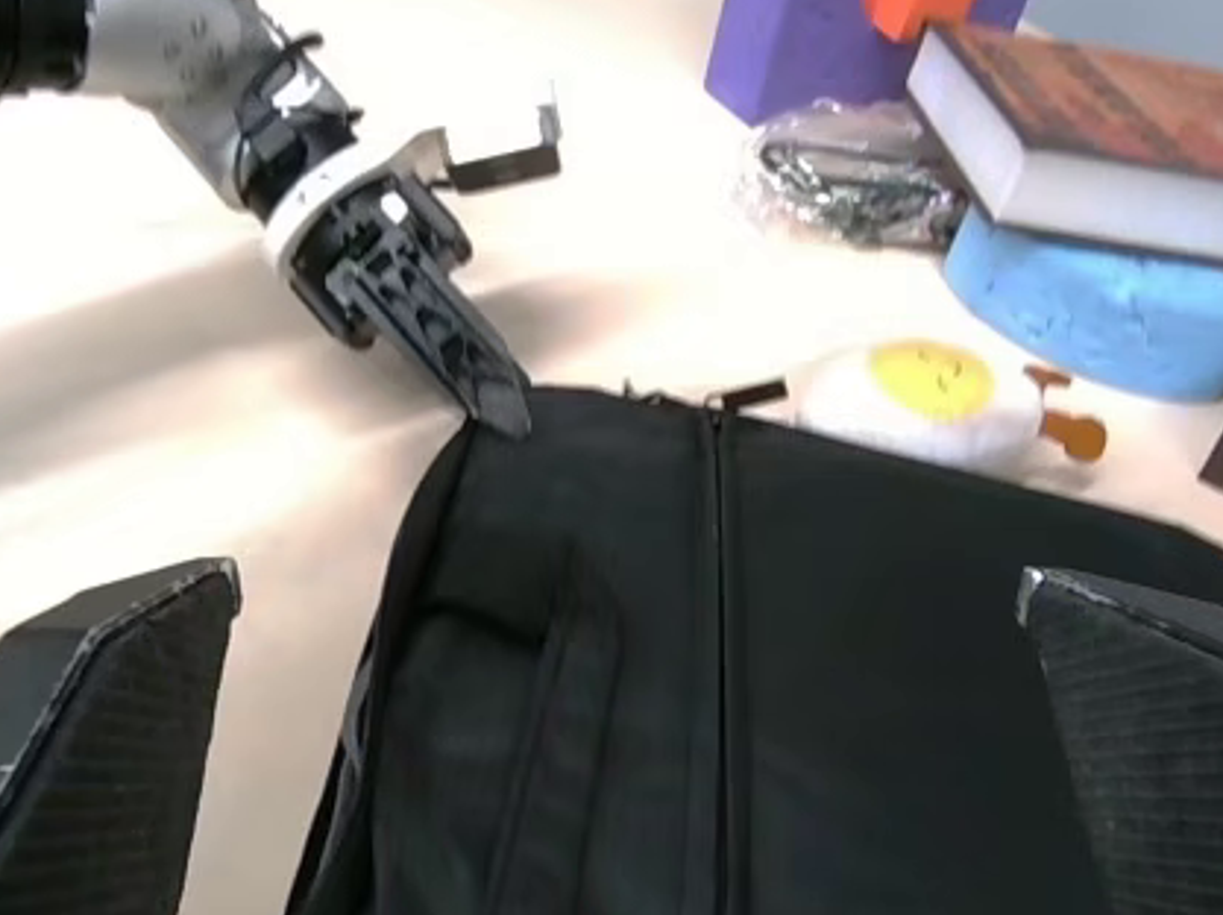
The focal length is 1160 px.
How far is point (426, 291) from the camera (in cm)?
38.1
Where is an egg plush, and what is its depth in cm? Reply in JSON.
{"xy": [931, 400], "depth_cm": 41.8}
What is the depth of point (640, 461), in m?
0.372
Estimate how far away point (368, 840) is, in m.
0.268
